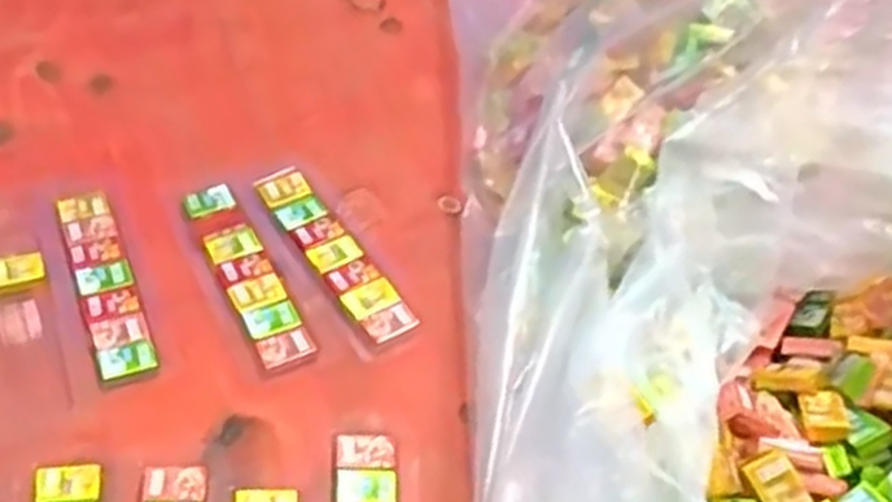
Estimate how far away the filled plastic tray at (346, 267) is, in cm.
47.9
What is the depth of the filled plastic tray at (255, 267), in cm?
47.0
